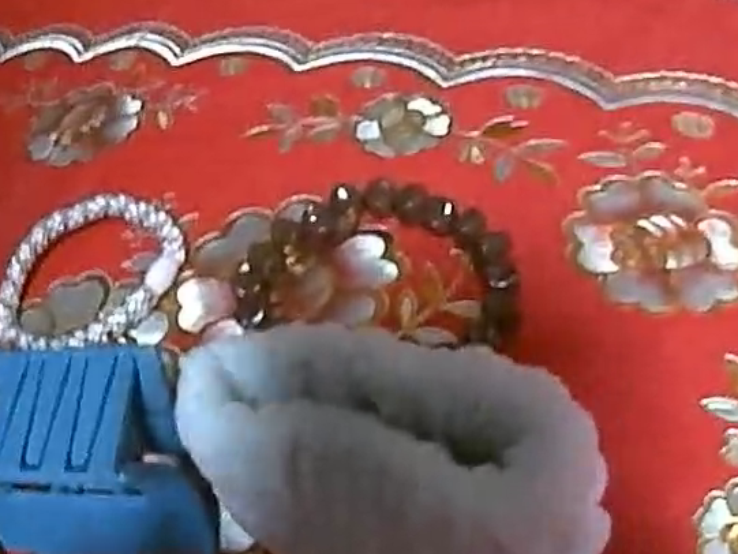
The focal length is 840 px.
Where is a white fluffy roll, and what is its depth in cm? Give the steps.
Location: (386, 463)
Endpoints: (179, 429), (601, 499)
Size in the image = sqrt((601 - 179)^2 + (499 - 429)^2) = 428 px
True size ≈ 7.9 cm
Distance from the camera = focal length * true size / size in the image = 840 * 7.9 / 428 = 15.5 cm
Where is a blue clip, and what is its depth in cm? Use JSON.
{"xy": [68, 450], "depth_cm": 15.4}
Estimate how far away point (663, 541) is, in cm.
16.6
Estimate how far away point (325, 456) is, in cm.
14.9
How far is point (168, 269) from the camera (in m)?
0.229
